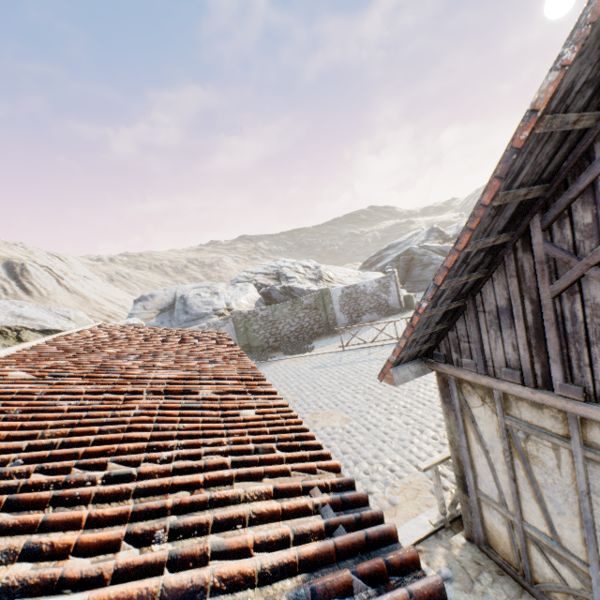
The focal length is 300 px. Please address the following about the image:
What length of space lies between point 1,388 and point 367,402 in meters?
9.01

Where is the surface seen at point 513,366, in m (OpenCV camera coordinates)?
(2.22, 0.69, 3.13)

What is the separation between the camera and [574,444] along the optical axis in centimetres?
297

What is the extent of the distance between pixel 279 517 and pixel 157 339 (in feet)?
23.3

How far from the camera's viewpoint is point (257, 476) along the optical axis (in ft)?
7.50

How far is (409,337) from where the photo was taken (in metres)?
3.58

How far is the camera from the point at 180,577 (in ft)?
4.52

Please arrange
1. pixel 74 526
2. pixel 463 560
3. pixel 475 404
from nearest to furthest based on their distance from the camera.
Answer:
pixel 74 526 < pixel 475 404 < pixel 463 560

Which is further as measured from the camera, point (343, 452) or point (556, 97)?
point (343, 452)

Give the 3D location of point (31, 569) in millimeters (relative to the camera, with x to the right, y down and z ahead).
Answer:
(-1273, 1277, 1422)

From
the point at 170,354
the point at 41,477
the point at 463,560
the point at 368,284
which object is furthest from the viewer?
the point at 368,284

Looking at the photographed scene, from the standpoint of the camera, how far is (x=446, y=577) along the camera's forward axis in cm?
433

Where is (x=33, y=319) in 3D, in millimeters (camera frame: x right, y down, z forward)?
(-13079, 942, 14711)

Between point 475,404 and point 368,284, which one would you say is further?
point 368,284

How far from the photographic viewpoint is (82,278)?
145 ft

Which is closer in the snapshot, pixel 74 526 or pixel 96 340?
pixel 74 526

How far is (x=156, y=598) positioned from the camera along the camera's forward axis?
4.26 ft

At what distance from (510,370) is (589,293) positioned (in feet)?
3.56

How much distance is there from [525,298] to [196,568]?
328 cm

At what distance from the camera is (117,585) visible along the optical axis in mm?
1383

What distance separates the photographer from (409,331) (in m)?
3.53

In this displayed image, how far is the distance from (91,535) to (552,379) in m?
3.65

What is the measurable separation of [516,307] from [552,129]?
1.59m
